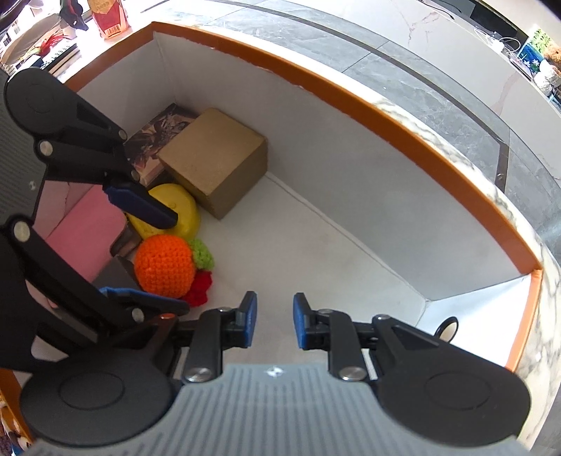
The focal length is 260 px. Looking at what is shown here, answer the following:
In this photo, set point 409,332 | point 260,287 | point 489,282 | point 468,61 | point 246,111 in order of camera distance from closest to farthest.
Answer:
1. point 409,332
2. point 489,282
3. point 246,111
4. point 260,287
5. point 468,61

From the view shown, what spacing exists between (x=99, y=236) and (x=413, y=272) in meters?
0.24

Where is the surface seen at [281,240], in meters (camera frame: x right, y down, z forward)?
(0.003, 0.003, 0.198)

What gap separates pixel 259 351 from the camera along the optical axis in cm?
17.2

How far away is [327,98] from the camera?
107mm

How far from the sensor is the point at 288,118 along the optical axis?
13.8 centimetres

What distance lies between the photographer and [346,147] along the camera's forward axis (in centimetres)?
12.6

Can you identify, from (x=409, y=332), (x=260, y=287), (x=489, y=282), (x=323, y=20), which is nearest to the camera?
(x=409, y=332)

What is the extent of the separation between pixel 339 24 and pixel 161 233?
1.45 m

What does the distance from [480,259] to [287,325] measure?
133 millimetres

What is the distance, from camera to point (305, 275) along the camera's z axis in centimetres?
19.1

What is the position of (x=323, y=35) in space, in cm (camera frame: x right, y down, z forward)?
(21.7, -94.4, 95.4)

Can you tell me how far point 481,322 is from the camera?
104 millimetres

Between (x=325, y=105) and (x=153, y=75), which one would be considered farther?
(x=153, y=75)

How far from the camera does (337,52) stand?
905mm

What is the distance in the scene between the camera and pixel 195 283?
174 mm

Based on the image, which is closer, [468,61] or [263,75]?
[263,75]

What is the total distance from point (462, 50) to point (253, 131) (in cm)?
133.7

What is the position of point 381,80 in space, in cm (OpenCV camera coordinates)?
(41.8, -62.5, 85.3)

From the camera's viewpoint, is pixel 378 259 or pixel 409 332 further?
pixel 378 259

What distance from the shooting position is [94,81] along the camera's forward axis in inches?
5.08

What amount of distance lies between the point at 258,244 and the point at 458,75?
1403 mm

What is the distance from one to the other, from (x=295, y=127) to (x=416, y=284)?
0.14m
